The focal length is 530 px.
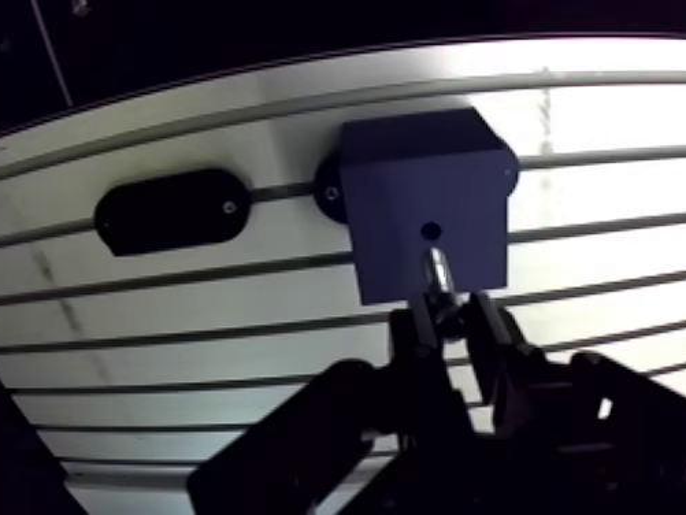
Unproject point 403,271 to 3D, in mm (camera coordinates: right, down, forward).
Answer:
(29, 7, 253)

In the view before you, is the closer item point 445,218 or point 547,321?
point 445,218

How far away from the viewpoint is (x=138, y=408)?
413mm

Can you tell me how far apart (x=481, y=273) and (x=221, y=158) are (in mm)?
160

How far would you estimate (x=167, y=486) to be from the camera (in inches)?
18.17

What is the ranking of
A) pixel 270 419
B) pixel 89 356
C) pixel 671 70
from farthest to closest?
1. pixel 89 356
2. pixel 671 70
3. pixel 270 419

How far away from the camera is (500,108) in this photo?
0.278 m

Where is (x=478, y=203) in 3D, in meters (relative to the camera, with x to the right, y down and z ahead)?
(0.061, -0.025, 0.233)

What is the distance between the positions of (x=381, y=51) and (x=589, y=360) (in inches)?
7.86

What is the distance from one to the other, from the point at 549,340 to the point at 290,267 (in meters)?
0.196

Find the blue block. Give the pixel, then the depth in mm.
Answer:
(422, 193), 231 mm

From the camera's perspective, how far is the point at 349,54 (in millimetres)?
267

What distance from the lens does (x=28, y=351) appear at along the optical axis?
1.273 feet

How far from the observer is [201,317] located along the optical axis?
1.175 feet

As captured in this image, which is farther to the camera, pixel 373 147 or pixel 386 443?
pixel 386 443

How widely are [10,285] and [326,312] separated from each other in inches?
9.81

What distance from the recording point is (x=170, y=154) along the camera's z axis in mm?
297

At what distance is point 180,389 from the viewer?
40.0cm
